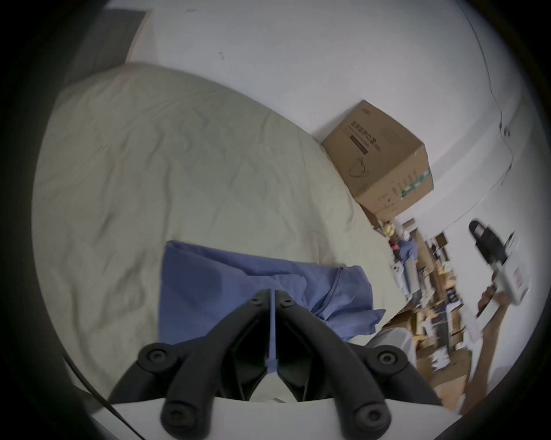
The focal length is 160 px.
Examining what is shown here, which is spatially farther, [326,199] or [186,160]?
[326,199]

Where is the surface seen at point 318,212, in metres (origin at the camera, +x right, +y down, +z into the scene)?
(0.120, -0.022, 0.448)

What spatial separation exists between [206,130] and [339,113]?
1.038m

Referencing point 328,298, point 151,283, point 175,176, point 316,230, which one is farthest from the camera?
point 316,230

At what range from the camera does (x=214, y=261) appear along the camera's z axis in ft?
0.634

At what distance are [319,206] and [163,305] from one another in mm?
444

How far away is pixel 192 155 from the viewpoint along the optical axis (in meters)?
0.272

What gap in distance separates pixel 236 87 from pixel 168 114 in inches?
27.37

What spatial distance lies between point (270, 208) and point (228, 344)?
28.7cm

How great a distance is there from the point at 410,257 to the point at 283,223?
91.1 centimetres

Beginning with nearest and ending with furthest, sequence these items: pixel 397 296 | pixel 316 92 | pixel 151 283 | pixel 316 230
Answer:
pixel 151 283
pixel 316 230
pixel 397 296
pixel 316 92

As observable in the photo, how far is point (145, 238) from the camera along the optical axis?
0.507 ft

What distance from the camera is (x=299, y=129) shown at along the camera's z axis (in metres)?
0.945

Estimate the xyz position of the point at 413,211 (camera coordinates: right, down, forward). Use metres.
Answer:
(2.231, -0.152, 2.031)

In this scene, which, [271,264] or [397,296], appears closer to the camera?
[271,264]

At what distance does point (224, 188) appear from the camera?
280mm

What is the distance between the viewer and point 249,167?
362 millimetres

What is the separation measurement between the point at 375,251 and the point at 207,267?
2.270 ft

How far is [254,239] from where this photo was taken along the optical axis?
262mm

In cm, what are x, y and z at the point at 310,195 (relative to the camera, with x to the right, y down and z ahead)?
(10.2, -7.4, 47.2)

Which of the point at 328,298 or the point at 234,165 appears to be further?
the point at 234,165

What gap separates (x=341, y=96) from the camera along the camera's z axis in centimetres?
83.8
